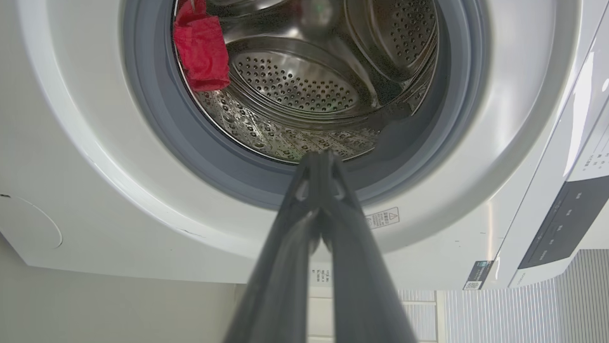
<question>Where along the depth axis is the spot at pixel (149, 37), counting from the camera? [m] Leave out the unit.</question>
<answer>0.289</answer>
<question>What distance separates the spot at pixel (310, 14) from the camera? [m] Leave out the unit.</question>
<answer>0.608</answer>
<question>Measure the spot at pixel (310, 14) to the spot at pixel (35, 272), straight line. [m] Leave out the unit.</question>
<answer>0.689</answer>
